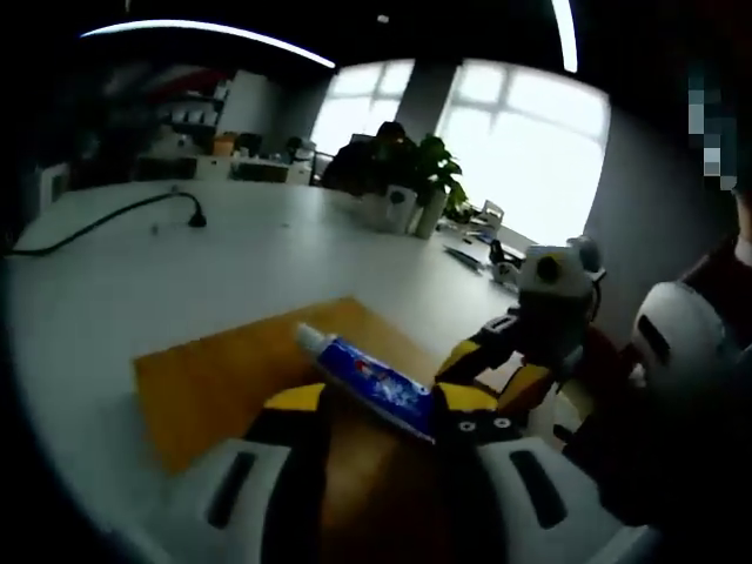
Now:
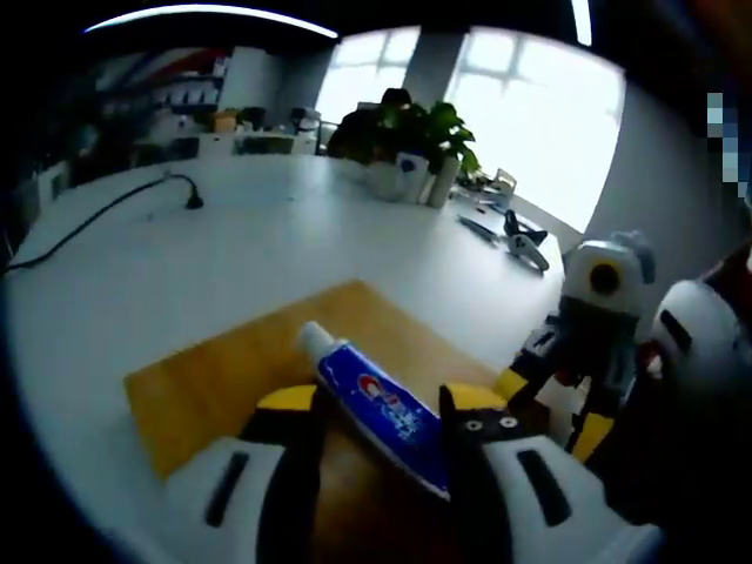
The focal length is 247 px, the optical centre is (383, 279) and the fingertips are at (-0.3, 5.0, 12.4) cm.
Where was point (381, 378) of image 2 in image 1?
[373, 363]
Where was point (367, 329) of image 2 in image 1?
[359, 335]
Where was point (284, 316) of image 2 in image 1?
[285, 320]
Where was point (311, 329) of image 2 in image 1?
[308, 328]
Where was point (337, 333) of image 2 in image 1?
[329, 330]
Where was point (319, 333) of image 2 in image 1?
[315, 331]
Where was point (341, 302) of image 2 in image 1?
[335, 312]
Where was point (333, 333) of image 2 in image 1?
[326, 330]
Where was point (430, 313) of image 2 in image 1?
[417, 327]
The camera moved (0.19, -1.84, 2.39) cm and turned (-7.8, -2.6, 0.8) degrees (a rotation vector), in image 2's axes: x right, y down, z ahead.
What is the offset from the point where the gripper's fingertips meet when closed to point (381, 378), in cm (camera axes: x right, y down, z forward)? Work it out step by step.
Same point in image 1: (373, 363)
Lens distortion: small
Without the rotation = (373, 363) rotated by (7.8, 2.6, -0.8) degrees = (385, 327)
Parallax in y = 327 − 378 = -51 px
Pixels from centre = 327 − 279 = 48 px
Depth = (focal length × move down − pixels from centre × move ahead) / parallax = (247 × (-1.84) − 48 × 2.39) / (-51) = (-454.48 − 114.72) / (-51) = -569.2 / (-51) = 11.2 cm
Right of the camera ≈ -0.1 cm
Down from the camera ≈ 4.7 cm
From the fingertips = (right, down, depth) − fingertips = (-0.1, 4.7, 11.2) − (-0.3, 5.0, 12.4) = (0.2, -0.3, -1.2) cm
Between the fingers? yes
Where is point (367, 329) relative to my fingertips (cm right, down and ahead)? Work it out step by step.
Same point in image 1: (359, 335)
Lens distortion: small
Without the rotation = (359, 335) rotated by (7.8, 2.6, -0.8) degrees = (371, 301)
Parallax in y = 301 − 329 = -28 px
Pixels from centre = 301 − 279 = 22 px
Depth = (focal length × move down − pixels from centre × move ahead) / parallax = (247 × (-1.84) − 22 × 2.39) / (-28) = (-454.48 − 52.58) / (-28) = -507.06 / (-28) = 18.1 cm
Right of the camera = (x − centre x) × depth / focal length = (367 − 383) × 18.1 / 247 = -1.2 cm
Down from the camera = (y − centre y) × depth / focal length = (329 − 279) × 18.1 / 247 = 3.7 cm
From the fingertips = (right, down, depth) − fingertips = (-1.2, 3.7, 18.1) − (-0.3, 5.0, 12.4) = (-0.9, -1.3, 5.7) cm
Between the fingers? no
